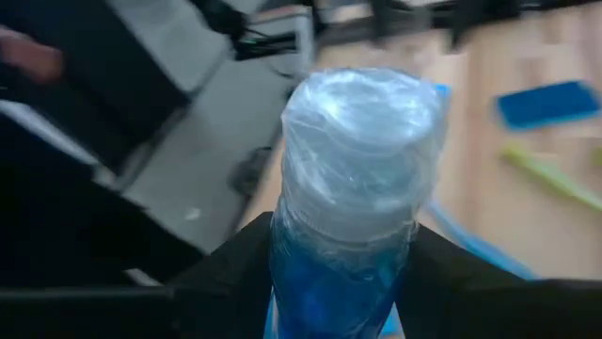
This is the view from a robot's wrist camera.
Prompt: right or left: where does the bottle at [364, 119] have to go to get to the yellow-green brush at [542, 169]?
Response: right

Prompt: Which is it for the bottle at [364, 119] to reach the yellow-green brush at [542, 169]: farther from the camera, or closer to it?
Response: farther

